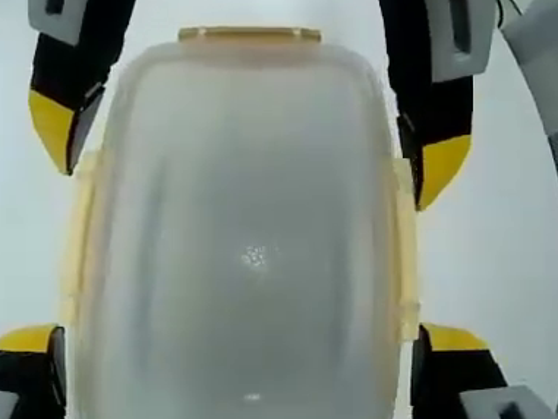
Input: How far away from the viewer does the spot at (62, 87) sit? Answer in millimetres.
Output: It's about 78 millimetres away.
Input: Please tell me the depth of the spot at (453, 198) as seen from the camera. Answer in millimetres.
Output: I'd estimate 178 millimetres.
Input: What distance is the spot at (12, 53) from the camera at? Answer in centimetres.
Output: That's 19.6 centimetres.
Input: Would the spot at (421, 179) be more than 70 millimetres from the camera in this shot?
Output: yep
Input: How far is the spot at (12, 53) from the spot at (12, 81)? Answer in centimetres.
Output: Estimated: 4.9 centimetres.
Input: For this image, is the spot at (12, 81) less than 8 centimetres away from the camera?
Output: nope
